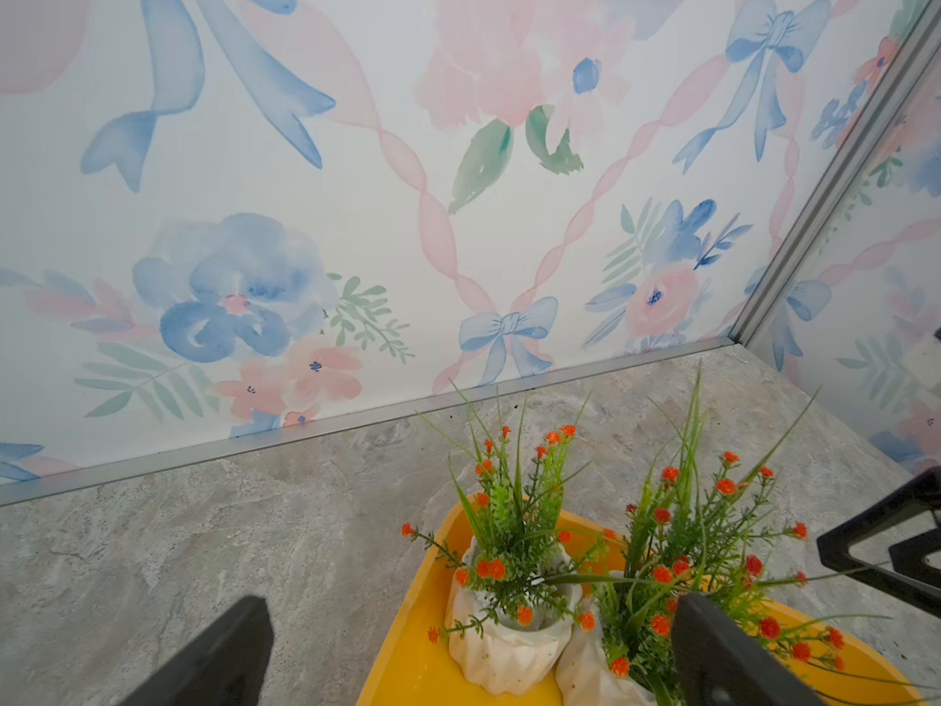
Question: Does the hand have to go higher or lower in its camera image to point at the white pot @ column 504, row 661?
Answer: Down in the wrist-cam view.

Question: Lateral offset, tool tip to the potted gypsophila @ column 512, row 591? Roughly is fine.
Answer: Estimate: 2 cm right.

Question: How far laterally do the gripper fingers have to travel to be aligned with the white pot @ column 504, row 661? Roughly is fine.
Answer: Looks like 2 cm right.

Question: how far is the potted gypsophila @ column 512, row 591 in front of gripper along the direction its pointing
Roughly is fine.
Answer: Approx. 10 cm.

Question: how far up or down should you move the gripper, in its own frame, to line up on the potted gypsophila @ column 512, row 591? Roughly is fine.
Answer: Move 13 cm down.

